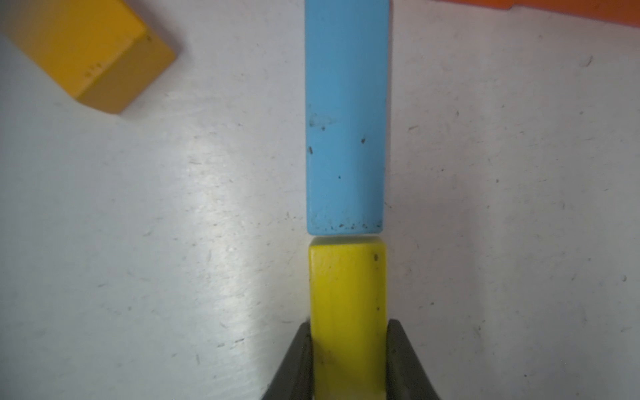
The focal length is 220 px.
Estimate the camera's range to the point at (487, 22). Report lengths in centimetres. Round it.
Close to 10 centimetres.
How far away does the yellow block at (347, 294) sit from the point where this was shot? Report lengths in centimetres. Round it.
That's 8 centimetres.
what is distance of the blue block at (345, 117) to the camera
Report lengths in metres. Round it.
0.08 metres or so.
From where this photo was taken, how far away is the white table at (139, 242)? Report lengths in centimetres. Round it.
That's 8 centimetres.
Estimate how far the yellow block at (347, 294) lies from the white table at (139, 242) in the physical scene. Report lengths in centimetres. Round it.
Around 8 centimetres, point to point.
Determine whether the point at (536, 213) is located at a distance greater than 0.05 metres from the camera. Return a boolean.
true
